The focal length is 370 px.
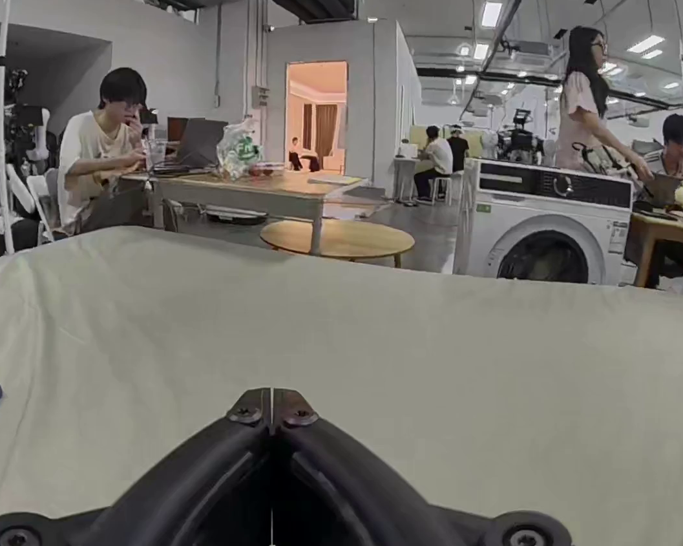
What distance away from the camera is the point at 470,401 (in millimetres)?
424

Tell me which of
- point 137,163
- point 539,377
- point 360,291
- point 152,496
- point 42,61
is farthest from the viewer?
point 42,61

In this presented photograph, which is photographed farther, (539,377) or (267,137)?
(267,137)

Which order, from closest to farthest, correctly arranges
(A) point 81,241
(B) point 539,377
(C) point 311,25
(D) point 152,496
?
(D) point 152,496
(B) point 539,377
(A) point 81,241
(C) point 311,25

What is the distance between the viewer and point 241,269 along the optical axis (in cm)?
81.0

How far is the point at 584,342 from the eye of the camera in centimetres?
56.6

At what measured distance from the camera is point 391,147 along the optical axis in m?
5.678

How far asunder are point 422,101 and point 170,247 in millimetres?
6974

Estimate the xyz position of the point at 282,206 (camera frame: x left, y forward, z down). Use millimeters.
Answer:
(184, 1124, -208)

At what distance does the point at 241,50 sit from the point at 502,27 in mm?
4906

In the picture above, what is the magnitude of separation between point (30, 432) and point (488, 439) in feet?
1.566

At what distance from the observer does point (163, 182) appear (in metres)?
1.138

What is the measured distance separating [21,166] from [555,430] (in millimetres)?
3163

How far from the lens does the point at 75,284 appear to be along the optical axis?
59.9 cm

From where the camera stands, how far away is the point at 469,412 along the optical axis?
1.332 feet

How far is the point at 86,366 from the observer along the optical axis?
0.382 m

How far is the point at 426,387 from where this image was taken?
0.452 m

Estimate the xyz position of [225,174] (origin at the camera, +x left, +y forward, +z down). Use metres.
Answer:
(0.359, 1.082, -0.310)

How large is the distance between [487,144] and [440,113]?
16.659 ft

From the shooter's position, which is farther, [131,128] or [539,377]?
[131,128]

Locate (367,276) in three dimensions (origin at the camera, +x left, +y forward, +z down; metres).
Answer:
(-0.063, 0.863, 0.008)

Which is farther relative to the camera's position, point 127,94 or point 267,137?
point 267,137

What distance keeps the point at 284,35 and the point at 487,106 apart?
401.5 centimetres
